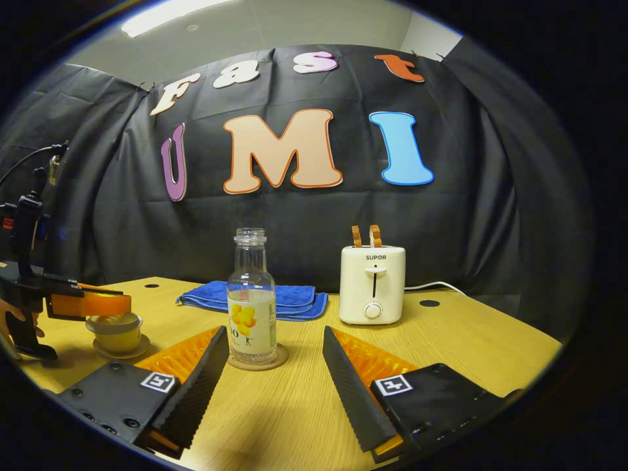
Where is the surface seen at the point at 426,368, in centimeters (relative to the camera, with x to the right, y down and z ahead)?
(5.7, 6.9, 6.8)

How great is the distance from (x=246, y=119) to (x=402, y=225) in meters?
0.625

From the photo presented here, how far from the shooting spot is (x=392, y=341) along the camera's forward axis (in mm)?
269

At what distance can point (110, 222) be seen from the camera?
64.0 centimetres

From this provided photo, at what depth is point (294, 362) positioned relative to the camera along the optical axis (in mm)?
225

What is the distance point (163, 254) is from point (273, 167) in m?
0.555

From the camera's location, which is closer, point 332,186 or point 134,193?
point 332,186

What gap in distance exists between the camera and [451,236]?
508 millimetres

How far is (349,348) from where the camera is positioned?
109mm

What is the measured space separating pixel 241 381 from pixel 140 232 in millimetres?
836

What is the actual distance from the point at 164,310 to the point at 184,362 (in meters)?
0.401

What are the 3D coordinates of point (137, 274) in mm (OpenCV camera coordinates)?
(-761, 192, 650)

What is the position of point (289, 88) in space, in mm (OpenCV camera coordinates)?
(-63, -614, 579)

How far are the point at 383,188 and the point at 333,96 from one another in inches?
15.90

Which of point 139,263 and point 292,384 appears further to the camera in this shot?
point 139,263

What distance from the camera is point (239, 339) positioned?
0.200 metres

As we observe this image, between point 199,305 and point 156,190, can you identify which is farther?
point 156,190

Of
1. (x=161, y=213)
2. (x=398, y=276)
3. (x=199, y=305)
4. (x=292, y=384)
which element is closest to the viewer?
(x=292, y=384)

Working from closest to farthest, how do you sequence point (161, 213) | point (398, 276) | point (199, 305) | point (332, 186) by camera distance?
point (398, 276) < point (199, 305) < point (332, 186) < point (161, 213)

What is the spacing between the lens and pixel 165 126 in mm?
650

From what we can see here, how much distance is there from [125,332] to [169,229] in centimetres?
61.0

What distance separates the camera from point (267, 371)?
197mm

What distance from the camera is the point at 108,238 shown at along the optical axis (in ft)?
2.068
